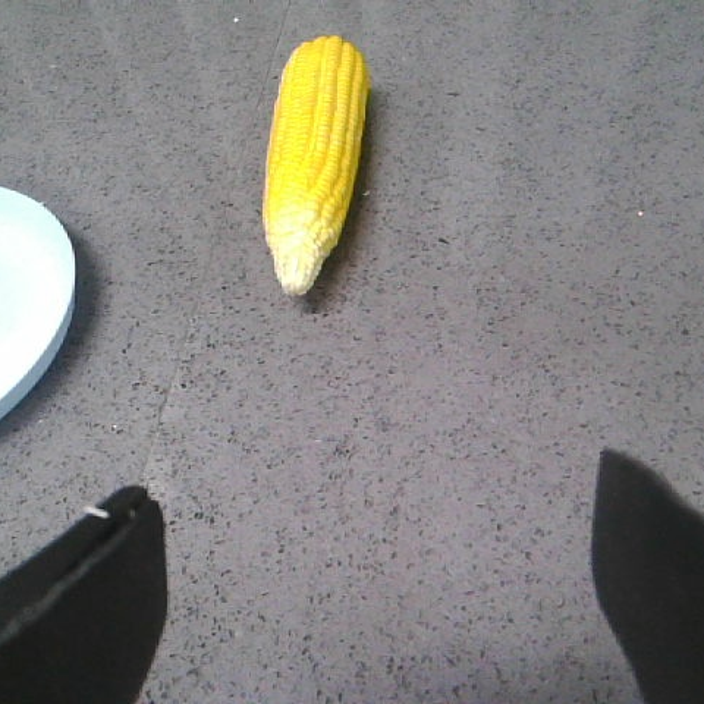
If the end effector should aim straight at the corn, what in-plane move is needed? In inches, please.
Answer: left 1.3 inches; up 1.1 inches
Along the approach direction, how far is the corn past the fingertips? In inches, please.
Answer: 11.0 inches
